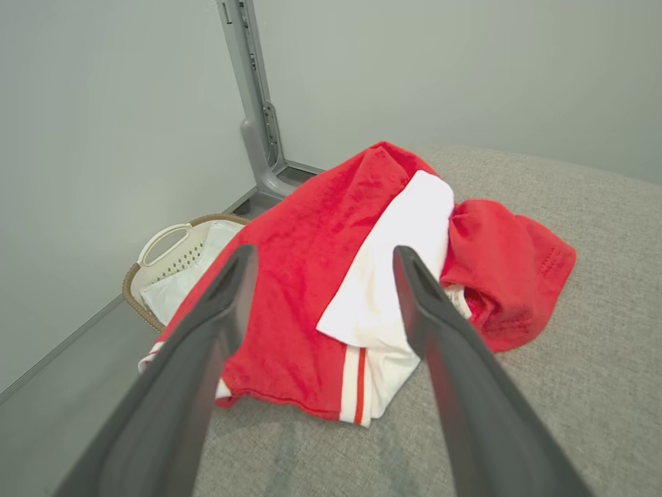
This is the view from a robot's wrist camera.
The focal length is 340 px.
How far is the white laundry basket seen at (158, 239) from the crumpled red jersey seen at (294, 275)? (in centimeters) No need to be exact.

53 cm

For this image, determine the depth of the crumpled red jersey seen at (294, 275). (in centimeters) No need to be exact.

22 cm

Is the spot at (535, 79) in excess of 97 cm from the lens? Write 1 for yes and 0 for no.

0

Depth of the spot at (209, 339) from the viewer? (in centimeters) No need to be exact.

7 cm

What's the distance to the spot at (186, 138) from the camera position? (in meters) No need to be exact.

0.63 m

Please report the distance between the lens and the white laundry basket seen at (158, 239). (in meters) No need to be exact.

0.64 m

